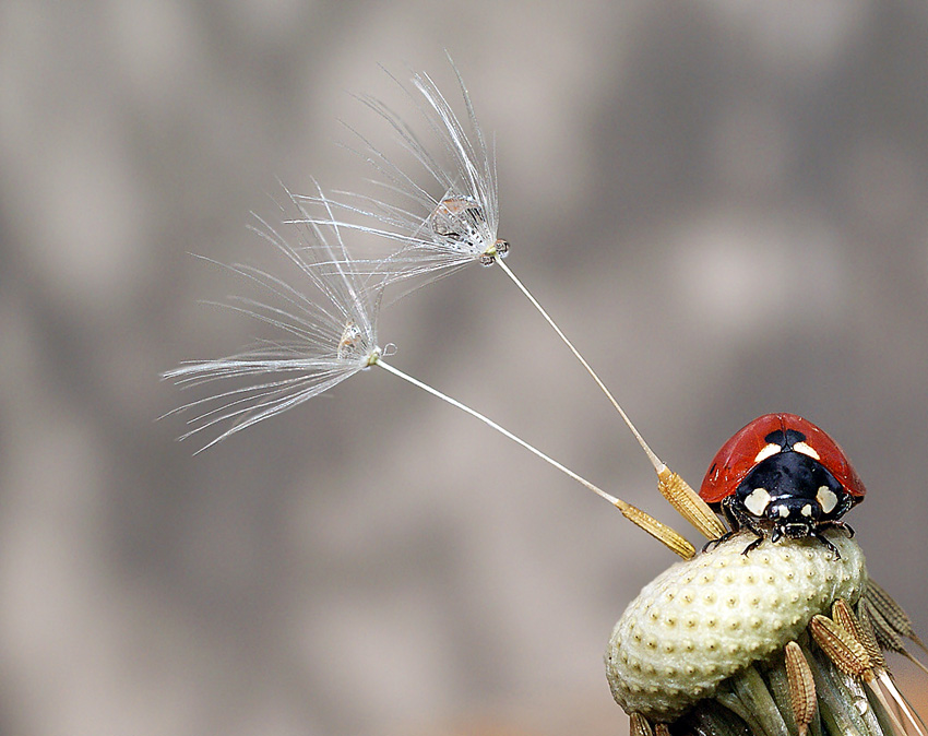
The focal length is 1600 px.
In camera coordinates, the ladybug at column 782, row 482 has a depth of 2.0 inches.
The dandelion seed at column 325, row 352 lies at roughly 2.3 inches from the camera.
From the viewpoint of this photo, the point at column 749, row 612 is 1.9 inches away.
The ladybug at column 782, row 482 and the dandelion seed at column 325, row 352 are 0.7 inches apart.
